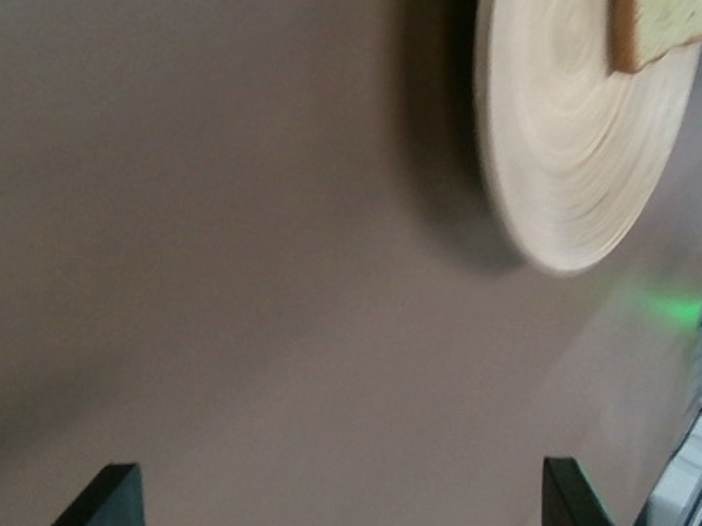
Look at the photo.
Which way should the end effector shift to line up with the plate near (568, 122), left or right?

Right

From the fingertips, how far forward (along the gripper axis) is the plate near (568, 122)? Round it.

0.26 meters

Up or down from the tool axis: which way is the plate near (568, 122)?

Up

